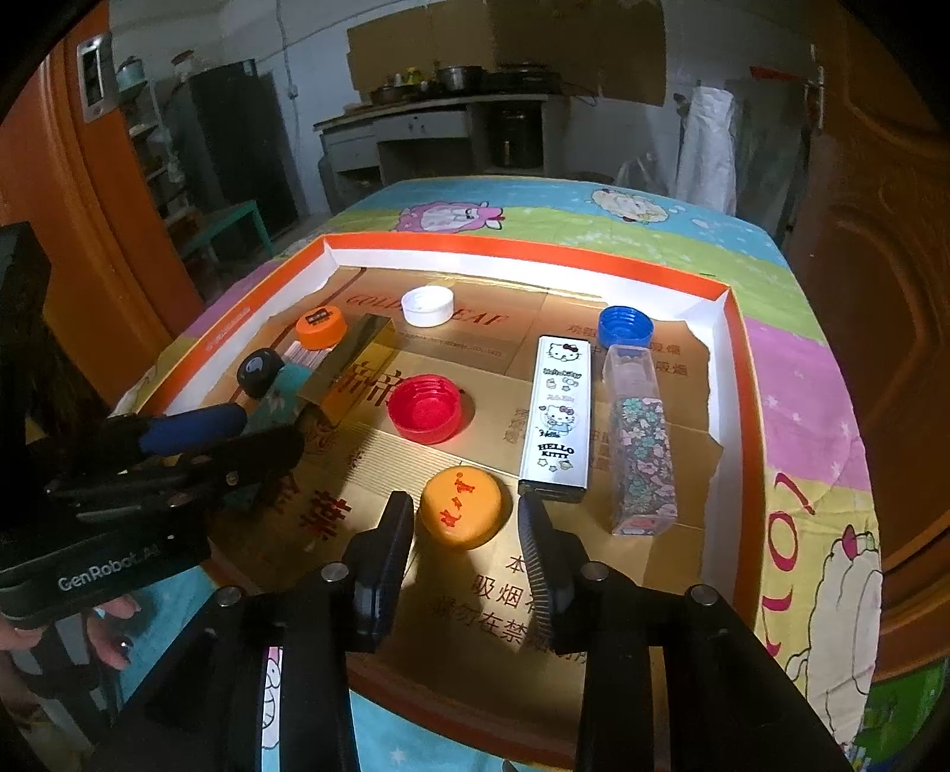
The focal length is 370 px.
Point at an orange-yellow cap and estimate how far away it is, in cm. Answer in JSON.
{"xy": [462, 505], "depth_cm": 12.3}
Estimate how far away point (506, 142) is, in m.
1.309
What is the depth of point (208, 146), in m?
1.437
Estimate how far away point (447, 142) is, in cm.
140.6
